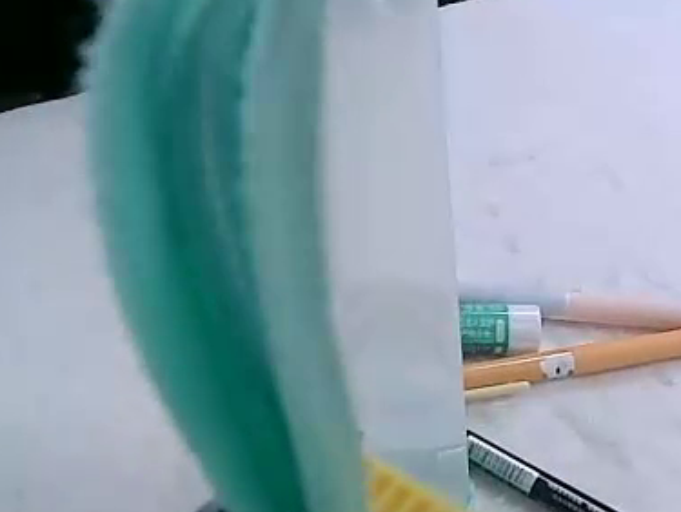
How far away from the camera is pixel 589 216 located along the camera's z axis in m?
0.391

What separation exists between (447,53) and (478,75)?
0.104 feet

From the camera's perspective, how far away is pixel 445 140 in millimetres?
443

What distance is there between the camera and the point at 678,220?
0.386m

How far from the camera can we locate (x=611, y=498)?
275 mm

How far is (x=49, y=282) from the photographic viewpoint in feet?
1.224

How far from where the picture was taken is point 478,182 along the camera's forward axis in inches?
16.37

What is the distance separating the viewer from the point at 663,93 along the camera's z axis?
0.470m

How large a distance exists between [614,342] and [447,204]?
0.113 meters

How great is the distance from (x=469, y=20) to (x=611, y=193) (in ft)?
0.628

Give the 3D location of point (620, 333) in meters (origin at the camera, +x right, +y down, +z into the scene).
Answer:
(0.116, 0.032, 0.334)

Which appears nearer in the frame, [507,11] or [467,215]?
[467,215]

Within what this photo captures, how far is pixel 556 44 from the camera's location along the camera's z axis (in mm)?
517

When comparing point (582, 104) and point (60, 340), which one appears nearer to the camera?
point (60, 340)

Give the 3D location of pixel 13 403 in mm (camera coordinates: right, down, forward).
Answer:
(-126, 58, 321)

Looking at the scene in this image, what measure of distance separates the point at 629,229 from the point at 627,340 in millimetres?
78

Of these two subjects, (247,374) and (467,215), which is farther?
(467,215)

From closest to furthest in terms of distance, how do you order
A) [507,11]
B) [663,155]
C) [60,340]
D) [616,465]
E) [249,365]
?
[249,365], [616,465], [60,340], [663,155], [507,11]

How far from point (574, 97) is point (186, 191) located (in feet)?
1.358

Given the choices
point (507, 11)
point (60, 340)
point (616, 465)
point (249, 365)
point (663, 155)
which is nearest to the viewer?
point (249, 365)

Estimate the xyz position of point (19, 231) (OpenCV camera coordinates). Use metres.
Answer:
(-0.153, -0.011, 0.401)

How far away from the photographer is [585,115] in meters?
0.457

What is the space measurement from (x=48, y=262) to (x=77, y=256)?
13 millimetres
